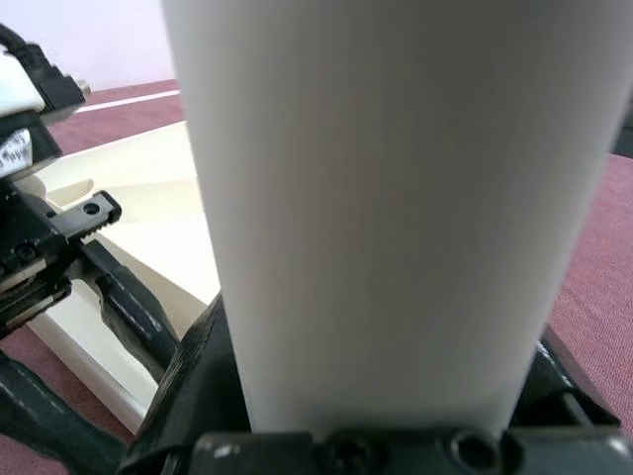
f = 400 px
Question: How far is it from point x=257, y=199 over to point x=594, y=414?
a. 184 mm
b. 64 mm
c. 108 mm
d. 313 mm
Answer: b. 64 mm

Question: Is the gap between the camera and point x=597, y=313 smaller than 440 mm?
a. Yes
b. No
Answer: a. Yes

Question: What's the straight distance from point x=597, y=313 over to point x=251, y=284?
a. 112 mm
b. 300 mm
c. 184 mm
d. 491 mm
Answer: b. 300 mm

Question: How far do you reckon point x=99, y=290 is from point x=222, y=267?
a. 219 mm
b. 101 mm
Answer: b. 101 mm

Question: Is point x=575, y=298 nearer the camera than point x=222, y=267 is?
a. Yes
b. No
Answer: b. No

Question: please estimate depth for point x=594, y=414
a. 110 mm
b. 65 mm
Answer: b. 65 mm

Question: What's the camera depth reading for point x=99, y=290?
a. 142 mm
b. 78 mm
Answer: a. 142 mm

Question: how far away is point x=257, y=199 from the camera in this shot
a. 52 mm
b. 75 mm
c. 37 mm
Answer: a. 52 mm

